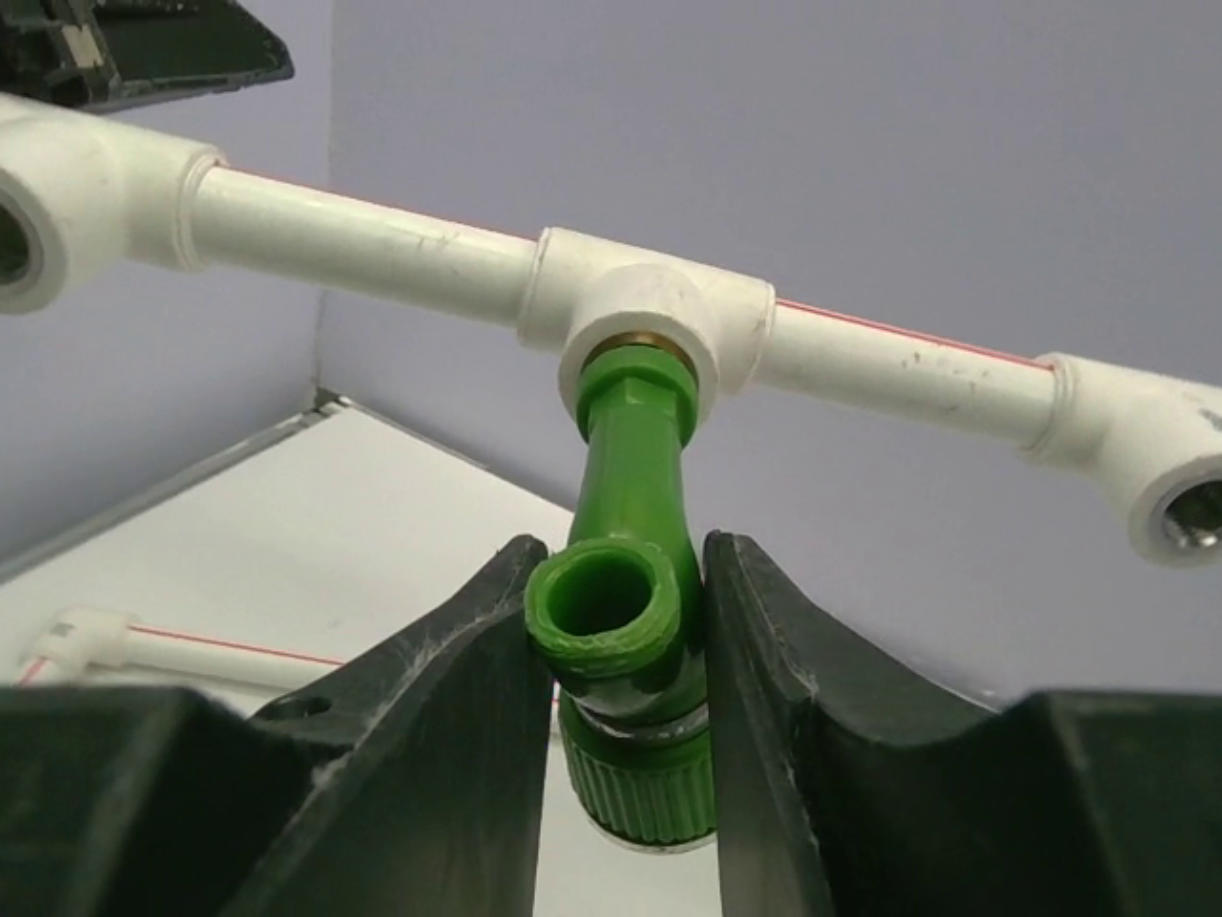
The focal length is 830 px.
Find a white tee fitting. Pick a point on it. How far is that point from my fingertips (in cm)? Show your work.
Where the fingertips would meet: at (630, 556), depth ≈ 14.9 cm
White tee fitting: at (1165, 438), depth ≈ 20.9 cm
Forward = object depth - fingertip depth = 20.9 - 14.9 = 6.0 cm
Right of the fingertips ≈ 13.5 cm
Down from the fingertips ≈ -2.2 cm
Distance = sqrt(forward^2 + right^2 + down^2) = sqrt(6.0^2 + 13.5^2 + (-2.2)^2) = 14.9 cm
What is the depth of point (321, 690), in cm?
8.0
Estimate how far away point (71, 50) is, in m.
0.21
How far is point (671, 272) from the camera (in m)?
0.21
